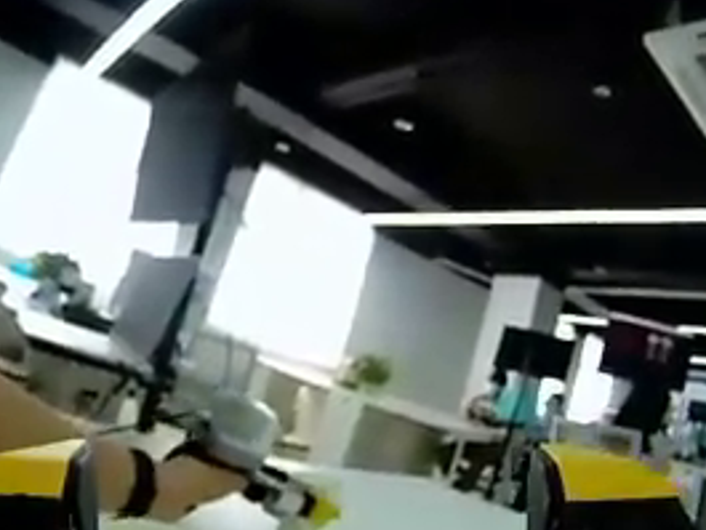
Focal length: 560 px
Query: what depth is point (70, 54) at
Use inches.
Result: Point (70, 54) sits about 178 inches away.
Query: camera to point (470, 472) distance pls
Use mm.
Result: Depth: 4462 millimetres.
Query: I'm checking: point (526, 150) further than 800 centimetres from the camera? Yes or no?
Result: no
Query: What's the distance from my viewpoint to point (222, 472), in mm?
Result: I'd estimate 532 millimetres.
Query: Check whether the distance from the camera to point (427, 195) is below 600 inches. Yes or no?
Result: yes
